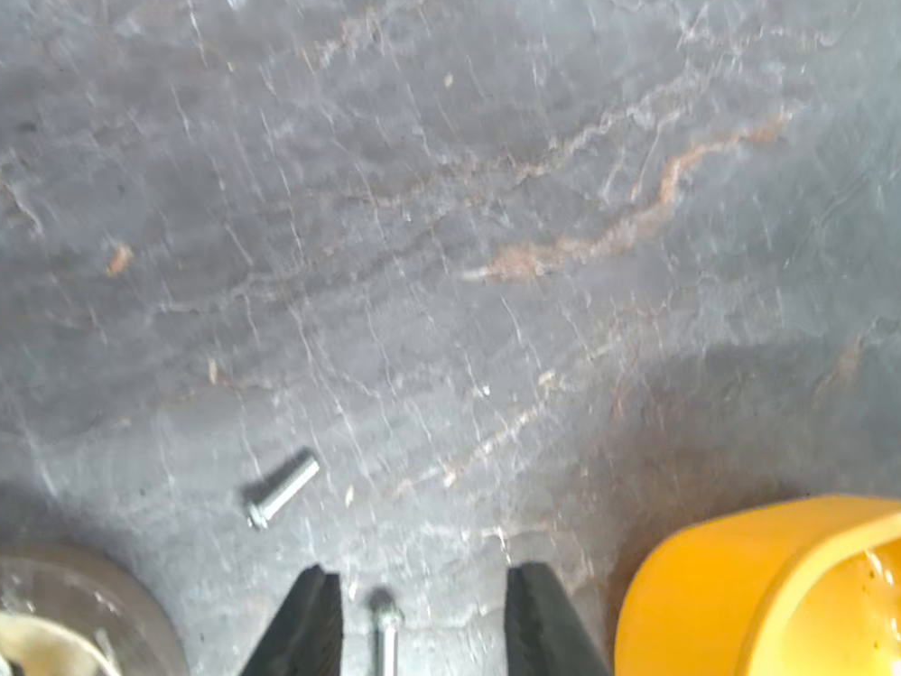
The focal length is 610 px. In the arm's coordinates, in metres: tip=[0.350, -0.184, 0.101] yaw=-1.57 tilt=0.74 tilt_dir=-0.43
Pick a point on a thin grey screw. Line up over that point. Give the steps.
Thin grey screw: at (307, 468)
Going straight down, the gripper lands at: (303, 506)
Gap right in the picture ≈ 0.000 m
Gap up in the picture ≈ 0.011 m
Picture right, in the arm's axes = (cos(yaw), sin(yaw)) = (cos(-1.57), sin(-1.57)) = (0.001, -1.000)
Picture up, in the arm's axes = (-sin(yaw), cos(yaw)) = (1.000, 0.001)
Move = gap right × picture right + gap up × picture up = 0.000 × (0.001, -1.000) + 0.011 × (1.000, 0.001) = (0.011, 0.000) m
Goal = tip + move = (0.350, -0.184) + (0.011, 0.000) = (0.361, -0.184) m
Length of the move = √(0.011² + 0.000²) = 0.011 m
Already lined up (within 0.02 m)? 0.011 < 0.02, so yes
